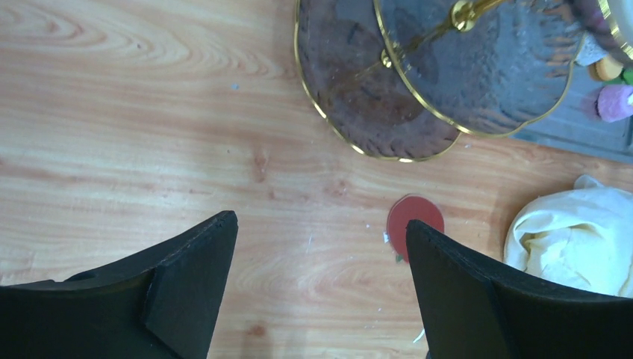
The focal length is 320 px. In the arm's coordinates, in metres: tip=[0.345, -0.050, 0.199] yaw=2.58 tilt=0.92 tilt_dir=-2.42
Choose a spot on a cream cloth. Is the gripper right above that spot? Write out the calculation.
Cream cloth: pixel (570, 235)
Where the gripper would land: (258, 199)
Offset right in the picture ≈ 0.356 m
Offset up in the picture ≈ -0.038 m
Picture right, in the arm's axes = (cos(yaw), sin(yaw)) = (cos(2.58), sin(2.58)) = (-0.846, 0.533)
Picture up, in the arm's axes = (-sin(yaw), cos(yaw)) = (-0.533, -0.846)
Move = offset right × picture right + offset up × picture up = 0.356 × (-0.846, 0.533) + (-0.038) × (-0.533, -0.846) = (-0.281, 0.222) m
New position = tip + move = (0.345, -0.050) + (-0.281, 0.222) = (0.064, 0.172) m
Distance to move = √((-0.281)² + 0.222²) = 0.358 m
Lined up (within 0.02 m)? 0.358 ≥ 0.02, so no
